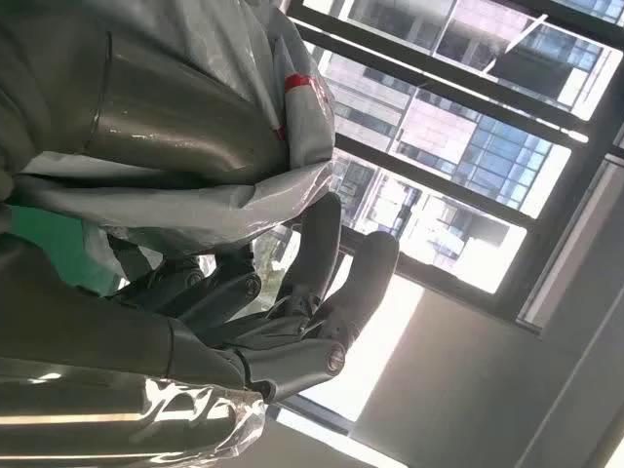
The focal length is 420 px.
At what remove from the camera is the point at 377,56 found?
2674mm

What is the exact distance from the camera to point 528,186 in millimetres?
2424

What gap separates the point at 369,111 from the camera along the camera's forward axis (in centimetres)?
270.1

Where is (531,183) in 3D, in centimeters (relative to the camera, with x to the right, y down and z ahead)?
(126.7, -28.9, 242.1)

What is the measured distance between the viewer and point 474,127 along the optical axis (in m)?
2.532

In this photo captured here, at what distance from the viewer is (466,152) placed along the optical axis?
8.314 feet

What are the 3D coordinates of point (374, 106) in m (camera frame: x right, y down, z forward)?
(0.403, -0.812, 2.691)

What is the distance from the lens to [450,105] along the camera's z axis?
101.13 inches

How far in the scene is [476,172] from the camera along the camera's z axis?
2513mm

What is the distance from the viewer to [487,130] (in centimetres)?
251.3

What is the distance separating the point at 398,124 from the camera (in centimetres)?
264.8
